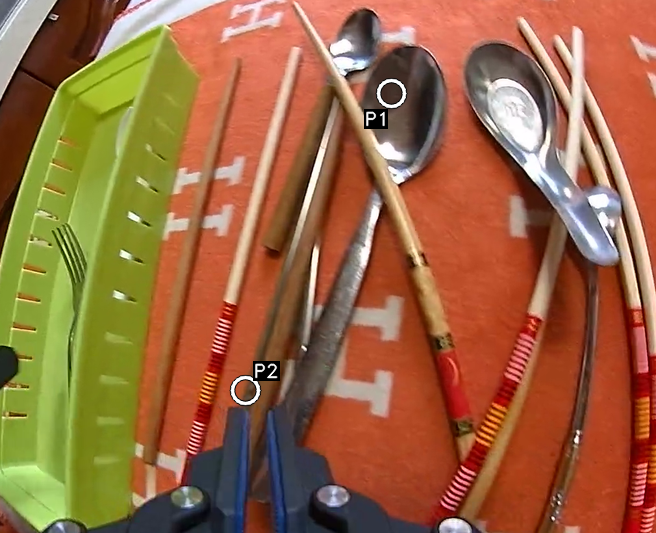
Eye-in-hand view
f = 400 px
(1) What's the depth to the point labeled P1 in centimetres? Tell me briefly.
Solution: Roughly 16.0 centimetres.
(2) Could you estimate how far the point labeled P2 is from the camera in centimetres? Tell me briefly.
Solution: Estimated at 15.7 centimetres.
